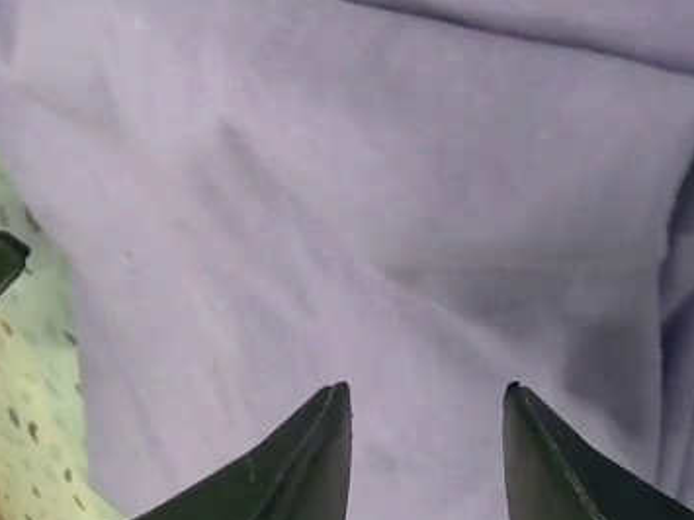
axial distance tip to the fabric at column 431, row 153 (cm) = 3.5
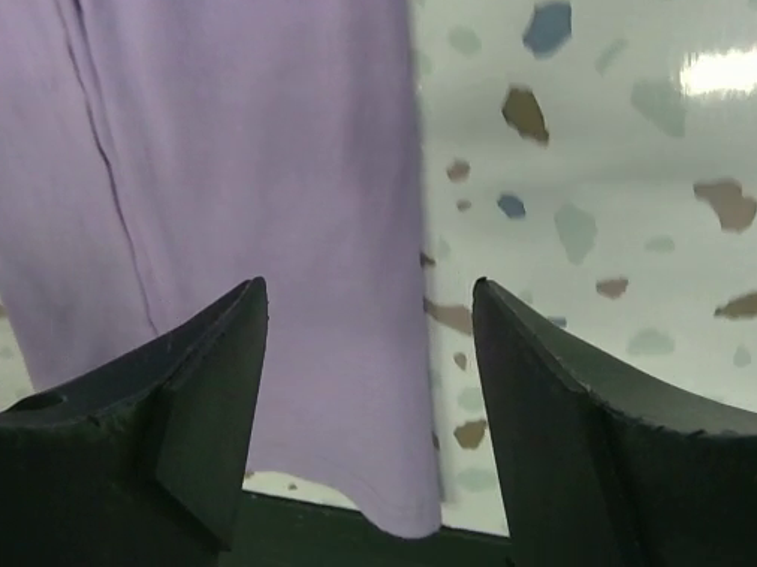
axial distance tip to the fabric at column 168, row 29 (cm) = 10.0
